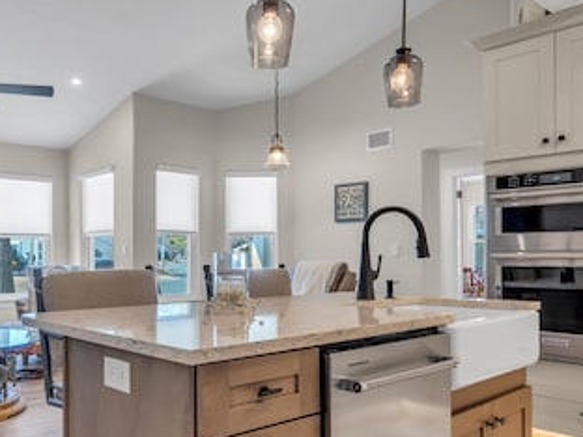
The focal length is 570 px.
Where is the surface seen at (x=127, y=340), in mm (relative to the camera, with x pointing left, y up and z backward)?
(378, -282, -1258)

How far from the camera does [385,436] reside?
157 cm

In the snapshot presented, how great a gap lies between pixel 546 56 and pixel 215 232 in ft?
13.6

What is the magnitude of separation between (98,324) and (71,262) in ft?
20.4

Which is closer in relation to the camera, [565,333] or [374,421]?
[374,421]

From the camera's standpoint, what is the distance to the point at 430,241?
5.63 metres

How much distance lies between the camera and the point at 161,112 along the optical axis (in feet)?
21.0

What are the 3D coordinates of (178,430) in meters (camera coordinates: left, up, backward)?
(0.25, -0.46, -1.20)

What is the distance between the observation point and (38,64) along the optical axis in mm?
5222

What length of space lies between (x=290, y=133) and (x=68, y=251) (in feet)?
10.8

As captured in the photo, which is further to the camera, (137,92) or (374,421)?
(137,92)

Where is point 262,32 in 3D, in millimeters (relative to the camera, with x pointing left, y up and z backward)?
(114, 653, -2077)

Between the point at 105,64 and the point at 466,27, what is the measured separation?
333 cm

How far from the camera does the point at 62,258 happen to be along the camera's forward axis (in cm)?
722

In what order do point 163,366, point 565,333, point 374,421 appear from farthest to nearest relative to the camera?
point 565,333, point 374,421, point 163,366

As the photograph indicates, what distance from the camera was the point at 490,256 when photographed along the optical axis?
146 inches

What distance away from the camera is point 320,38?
5.75 metres

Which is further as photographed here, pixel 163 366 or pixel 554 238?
pixel 554 238

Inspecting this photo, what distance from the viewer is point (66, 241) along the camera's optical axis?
727 centimetres

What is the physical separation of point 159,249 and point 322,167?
81.2 inches

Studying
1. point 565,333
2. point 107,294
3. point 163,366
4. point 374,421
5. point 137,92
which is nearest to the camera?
point 163,366

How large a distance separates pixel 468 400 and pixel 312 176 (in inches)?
179

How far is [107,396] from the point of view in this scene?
1411 mm
